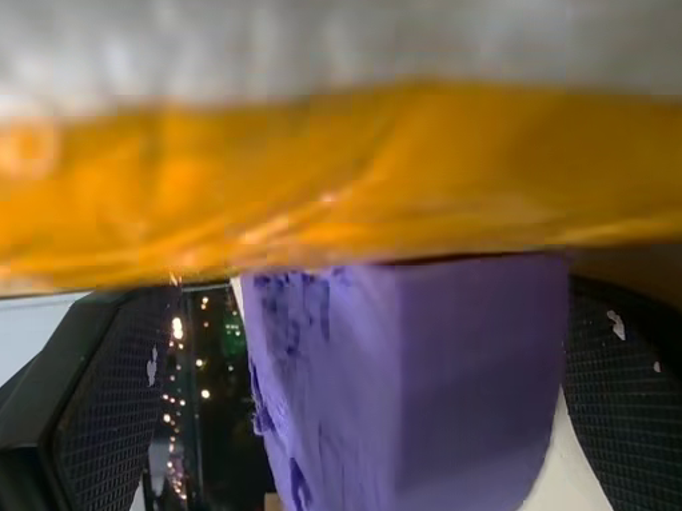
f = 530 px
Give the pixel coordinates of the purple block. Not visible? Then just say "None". (403, 406)
